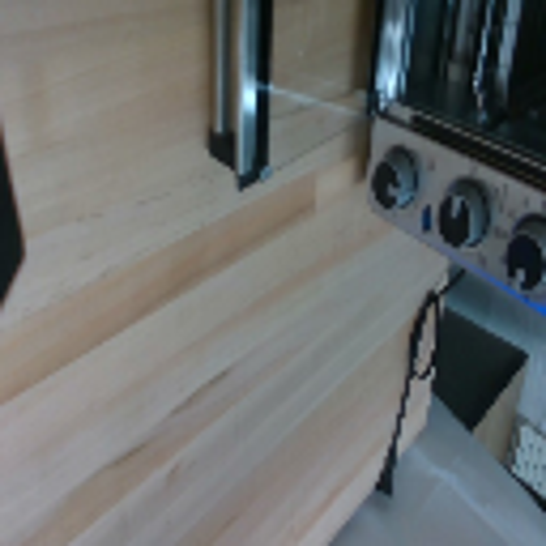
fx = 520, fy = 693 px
Less than 0.78 meters from the camera: is that where point x=83, y=441 is?
Answer:
yes
Estimate depth: point x=415, y=496. In m, please. Leave out the unit.
Answer:
0.814
Locate any oven knobs and estimate the distance from the camera (m). Don't guess: give can't see it if it isn't shown.
Answer:
x=398, y=181, 0.465 meters
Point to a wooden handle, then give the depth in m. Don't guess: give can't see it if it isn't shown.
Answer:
can't see it
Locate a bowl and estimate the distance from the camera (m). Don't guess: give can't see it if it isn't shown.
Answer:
can't see it
